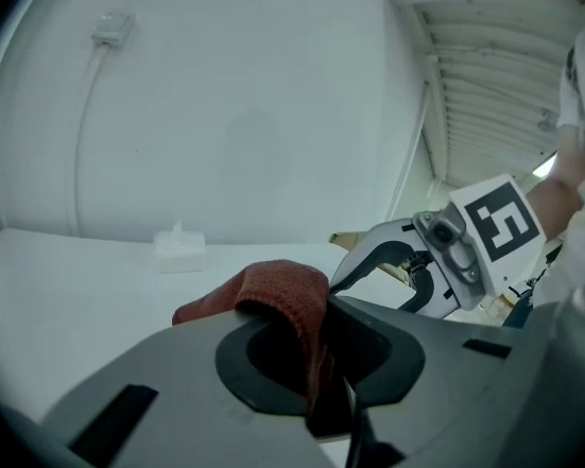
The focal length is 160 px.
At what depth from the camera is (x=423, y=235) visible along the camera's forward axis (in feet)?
0.40

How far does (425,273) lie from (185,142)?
0.53 metres

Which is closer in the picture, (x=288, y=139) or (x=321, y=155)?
(x=288, y=139)

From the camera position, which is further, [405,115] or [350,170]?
[405,115]

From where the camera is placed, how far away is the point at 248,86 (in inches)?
13.33

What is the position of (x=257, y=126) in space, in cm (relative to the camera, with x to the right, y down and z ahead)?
(-11.1, -31.5, 41.5)

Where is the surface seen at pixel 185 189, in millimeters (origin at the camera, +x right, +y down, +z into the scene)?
(-293, -115, 388)

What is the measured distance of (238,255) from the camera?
41.3cm

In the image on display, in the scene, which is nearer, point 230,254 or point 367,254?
point 367,254

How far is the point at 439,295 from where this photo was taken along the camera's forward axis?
0.341 feet

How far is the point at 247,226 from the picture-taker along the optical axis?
0.56 metres

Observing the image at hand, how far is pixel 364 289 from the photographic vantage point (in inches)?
15.37

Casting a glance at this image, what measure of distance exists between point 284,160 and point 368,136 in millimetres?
566

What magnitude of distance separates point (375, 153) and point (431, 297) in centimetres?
98.7

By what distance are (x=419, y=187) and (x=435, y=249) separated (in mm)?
3371

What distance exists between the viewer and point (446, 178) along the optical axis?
3.25 metres

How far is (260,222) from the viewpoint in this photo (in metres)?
0.58

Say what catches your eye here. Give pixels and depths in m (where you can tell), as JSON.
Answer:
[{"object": "socket", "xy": [113, 26]}, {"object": "small white box", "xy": [181, 247], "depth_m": 0.283}]
